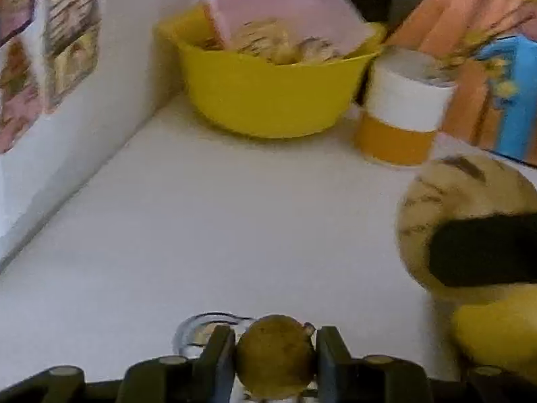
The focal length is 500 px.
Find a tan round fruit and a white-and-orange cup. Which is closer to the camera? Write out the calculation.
Tan round fruit: pixel (276, 354), depth ≈ 13.5 cm
White-and-orange cup: pixel (407, 101), depth ≈ 44.1 cm
Compare the depths: 13.5 < 44.1
Answer: tan round fruit
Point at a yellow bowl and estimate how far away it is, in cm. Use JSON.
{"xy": [249, 95], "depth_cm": 41.9}
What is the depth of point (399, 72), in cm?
43.7
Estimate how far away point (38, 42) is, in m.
0.242
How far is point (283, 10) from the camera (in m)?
0.436
